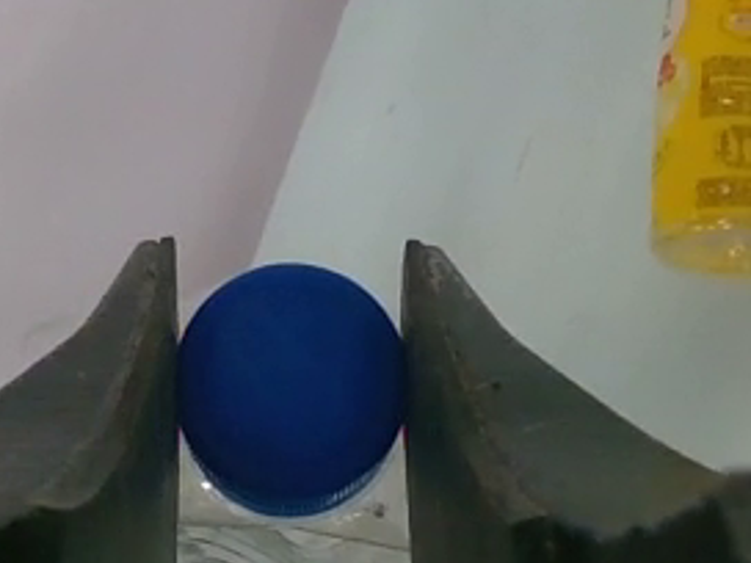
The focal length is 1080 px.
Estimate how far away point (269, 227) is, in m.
0.814
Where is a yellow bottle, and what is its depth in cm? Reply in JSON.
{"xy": [744, 125], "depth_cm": 42.3}
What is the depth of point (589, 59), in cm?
59.0
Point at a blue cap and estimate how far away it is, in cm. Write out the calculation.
Location: (288, 373)
Endpoints: (291, 266), (291, 514)
Apparent span = 514 − 266 = 248 px
Real span ≈ 2.9 cm
Depth = focal length × real span ÷ apparent span = 1080 × 2.9 ÷ 248 = 12.6 cm
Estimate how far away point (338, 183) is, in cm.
75.6
